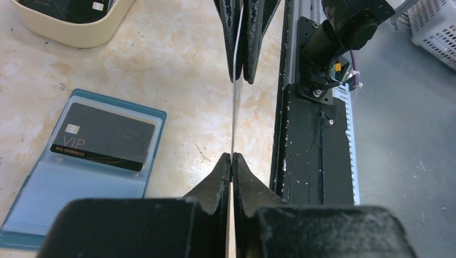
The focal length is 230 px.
What horizontal direction in the frame should the teal card holder located at column 80, row 172 be shifted so that it lines up with the gripper?
Answer: right
In this photo, is the gripper on the right or the left side of the black VIP credit card located at column 102, row 141?
Answer: right
Moving the gripper 4.2 centimetres ahead, are its fingertips carried past the teal card holder located at column 80, row 172? Write 1 for yes and 0 for no.
Answer: 1
The gripper should line up with the tan tray located at column 80, row 35; which way should it move sideways?
Answer: left
